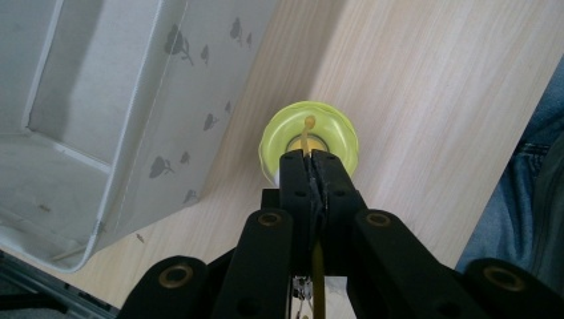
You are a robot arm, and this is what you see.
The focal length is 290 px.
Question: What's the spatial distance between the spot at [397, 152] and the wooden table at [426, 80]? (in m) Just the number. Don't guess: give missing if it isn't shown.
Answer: 0.088

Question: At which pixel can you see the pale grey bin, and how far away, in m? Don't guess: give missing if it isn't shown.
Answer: [133, 100], 0.170 m

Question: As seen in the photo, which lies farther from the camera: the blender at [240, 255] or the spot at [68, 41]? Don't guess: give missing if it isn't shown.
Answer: missing

